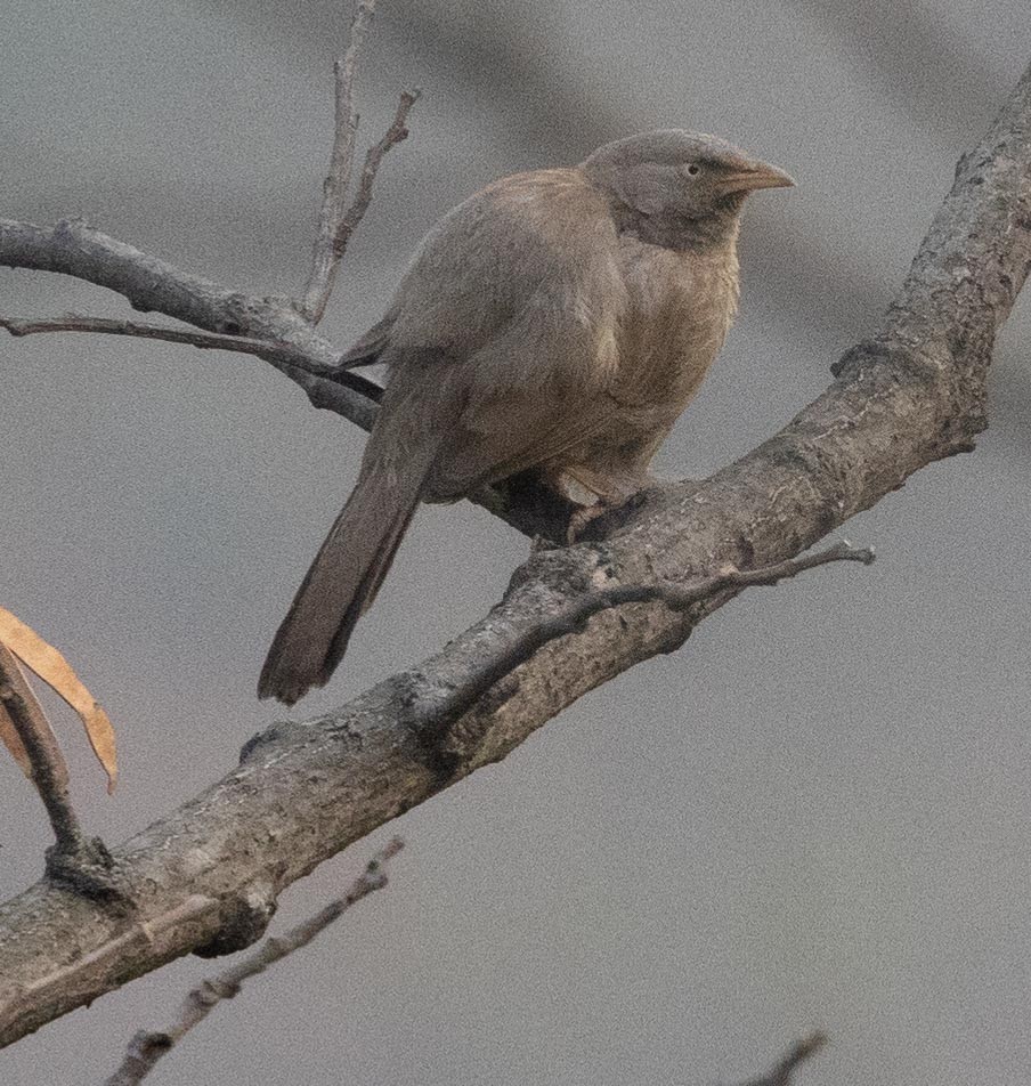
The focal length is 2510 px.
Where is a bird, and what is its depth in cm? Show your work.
Pixel: (532, 357)
Edge pixels: (258, 690), (728, 143)
Span in the image = √((728 - 258)² + (690 - 143)²) = 721 px
True span ≈ 24.9 cm
Distance = focal length × true span / span in the image = 2510 × 24.9 / 721 = 86.7 cm
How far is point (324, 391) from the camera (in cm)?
93.3
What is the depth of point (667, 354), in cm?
89.1
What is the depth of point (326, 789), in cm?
68.5
